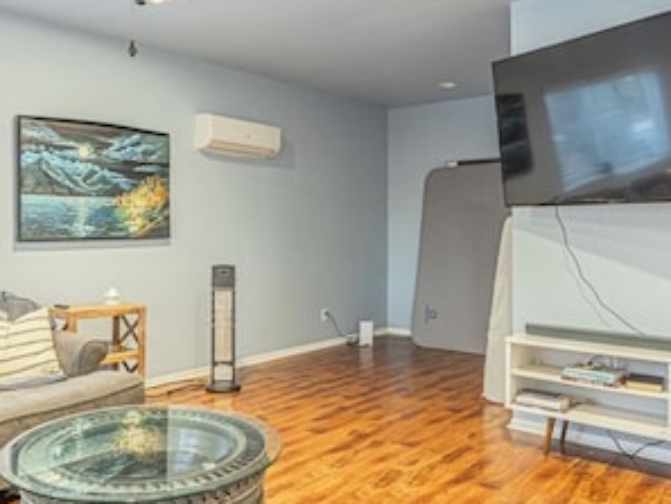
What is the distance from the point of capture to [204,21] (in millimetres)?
3871

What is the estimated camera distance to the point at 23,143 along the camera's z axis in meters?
3.72

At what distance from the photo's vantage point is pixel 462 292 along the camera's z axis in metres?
6.27

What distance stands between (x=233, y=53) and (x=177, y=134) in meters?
0.76

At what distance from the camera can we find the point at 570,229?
367 centimetres

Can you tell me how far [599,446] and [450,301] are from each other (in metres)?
2.81

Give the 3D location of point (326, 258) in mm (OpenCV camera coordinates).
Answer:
(-114, 57, 6236)

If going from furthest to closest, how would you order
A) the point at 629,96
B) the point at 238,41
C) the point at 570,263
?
the point at 238,41 > the point at 570,263 > the point at 629,96

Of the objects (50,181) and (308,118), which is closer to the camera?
(50,181)

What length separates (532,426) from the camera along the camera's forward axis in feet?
12.6

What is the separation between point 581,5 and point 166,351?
3.59 m

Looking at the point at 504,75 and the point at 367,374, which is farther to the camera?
the point at 367,374

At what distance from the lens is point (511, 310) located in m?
4.12

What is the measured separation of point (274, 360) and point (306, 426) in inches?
71.6

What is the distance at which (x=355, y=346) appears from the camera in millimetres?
6360

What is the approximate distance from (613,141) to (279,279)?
3301 mm

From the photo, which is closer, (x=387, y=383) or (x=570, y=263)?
(x=570, y=263)

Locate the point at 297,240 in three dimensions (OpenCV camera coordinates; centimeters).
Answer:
(-39, -12, 588)

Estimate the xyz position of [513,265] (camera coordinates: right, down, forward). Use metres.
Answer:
(1.06, 0.07, 3.85)

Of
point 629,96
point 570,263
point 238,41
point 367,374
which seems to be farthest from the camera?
point 367,374

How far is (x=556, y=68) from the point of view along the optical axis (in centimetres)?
320

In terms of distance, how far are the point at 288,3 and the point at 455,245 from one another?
3.41 m

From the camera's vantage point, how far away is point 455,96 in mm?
6401
